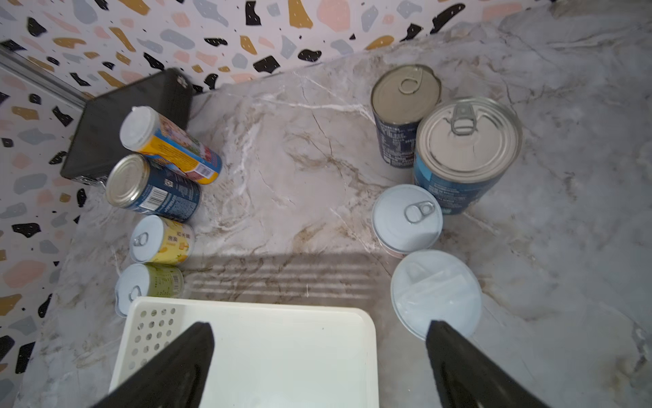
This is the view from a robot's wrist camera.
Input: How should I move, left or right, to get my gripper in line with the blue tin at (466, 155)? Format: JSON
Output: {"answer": "right"}
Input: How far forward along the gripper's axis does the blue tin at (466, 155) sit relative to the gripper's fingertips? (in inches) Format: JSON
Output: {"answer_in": 6}
